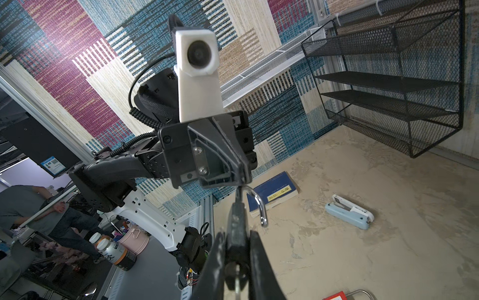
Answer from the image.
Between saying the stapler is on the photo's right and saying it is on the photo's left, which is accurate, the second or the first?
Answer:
The first.
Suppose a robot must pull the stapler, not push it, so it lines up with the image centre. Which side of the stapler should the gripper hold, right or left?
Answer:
Left.
